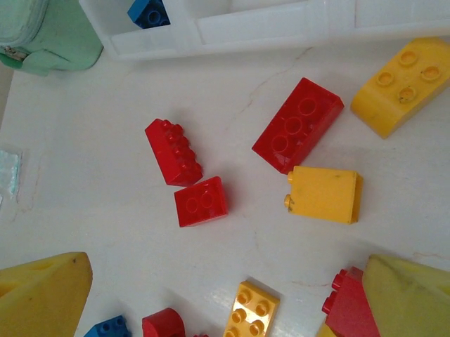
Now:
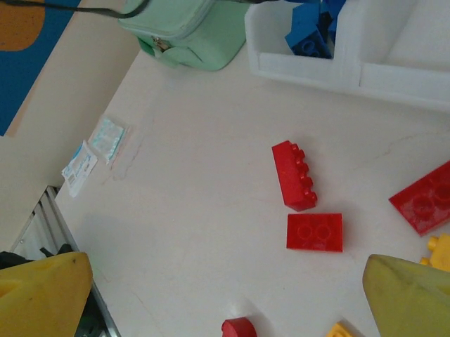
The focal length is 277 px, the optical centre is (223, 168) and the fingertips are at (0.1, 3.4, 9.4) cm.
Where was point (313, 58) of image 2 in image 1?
[157, 27]
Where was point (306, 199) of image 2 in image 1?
[187, 172]
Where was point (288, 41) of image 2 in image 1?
[131, 15]
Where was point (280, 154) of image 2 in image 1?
[153, 135]
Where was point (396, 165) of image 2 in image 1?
[259, 113]
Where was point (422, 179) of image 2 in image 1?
[273, 119]
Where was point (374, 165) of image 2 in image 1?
[241, 119]
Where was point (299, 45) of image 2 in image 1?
[143, 17]
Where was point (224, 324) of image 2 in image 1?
[143, 322]
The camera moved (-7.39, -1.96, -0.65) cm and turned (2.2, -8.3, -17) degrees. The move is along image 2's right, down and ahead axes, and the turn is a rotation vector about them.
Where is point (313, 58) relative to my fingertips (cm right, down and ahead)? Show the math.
In image 1: (157, 27)
Lens distortion: small
With the camera's turn undone = (157, 27) rotated by (-2.2, 8.3, 17) degrees = (239, 35)
Disparity in x = 239 - 313 = -74 px
Pixels from centre = 239 - 223 = 16 px
Depth = (focal length × move right - pixels from centre × move ahead) / disparity = (277 × (-7.39) - 16 × (-0.65)) / (-74) = (-2047.03 - (-10.4)) / (-74) = -2036.63 / (-74) = 27.5 cm
Right of the camera = (x - centre x) × depth / focal length = (313 - 223) × 27.5 / 277 = 8.9 cm
Down from the camera = (y - centre y) × depth / focal length = (58 - 168) × 27.5 / 277 = -10.9 cm
Offset = (right, down, depth) - fingertips = (8.9, -10.9, 27.5) - (0.1, 3.4, 9.4) = (8.8, -14.3, 18.1) cm
Would the fingertips close on that exact spot? no
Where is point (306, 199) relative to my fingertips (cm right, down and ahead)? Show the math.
In image 1: (187, 172)
Lens distortion: small
With the camera's turn undone = (187, 172) rotated by (-2.2, 8.3, 17) degrees = (226, 178)
Disparity in x = 226 - 306 = -80 px
Pixels from centre = 226 - 223 = 3 px
Depth = (focal length × move right - pixels from centre × move ahead) / disparity = (277 × (-7.39) - 3 × (-0.65)) / (-80) = (-2047.03 - (-1.95)) / (-80) = -2045.08 / (-80) = 25.6 cm
Right of the camera = (x - centre x) × depth / focal length = (306 - 223) × 25.6 / 277 = 7.7 cm
Down from the camera = (y - centre y) × depth / focal length = (199 - 168) × 25.6 / 277 = 2.9 cm
Offset = (right, down, depth) - fingertips = (7.7, 2.9, 25.6) - (0.1, 3.4, 9.4) = (7.6, -0.5, 16.2) cm
Would the fingertips close on that exact spot? no
